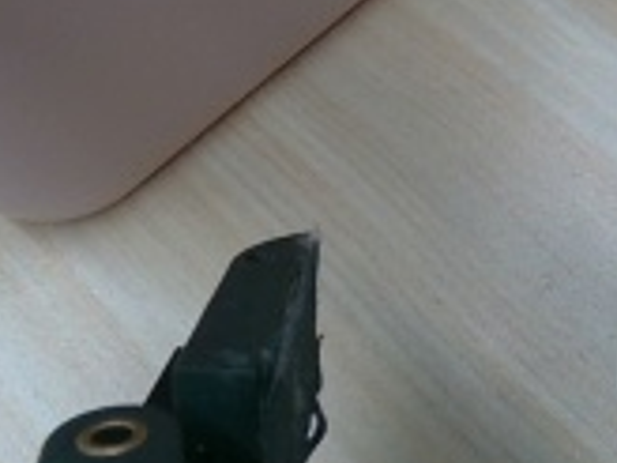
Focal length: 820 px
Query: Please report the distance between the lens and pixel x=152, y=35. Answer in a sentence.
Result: Its depth is about 123 mm.
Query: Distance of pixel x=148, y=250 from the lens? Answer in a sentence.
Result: It's roughly 146 mm from the lens.
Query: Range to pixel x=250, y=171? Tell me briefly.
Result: Around 149 mm.
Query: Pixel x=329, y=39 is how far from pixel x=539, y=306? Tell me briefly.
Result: Somewhere around 66 mm.
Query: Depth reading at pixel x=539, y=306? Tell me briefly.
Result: About 130 mm.
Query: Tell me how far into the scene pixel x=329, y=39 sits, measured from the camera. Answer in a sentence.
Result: I'd say 158 mm.
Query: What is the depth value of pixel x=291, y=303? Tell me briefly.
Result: About 84 mm from the camera.
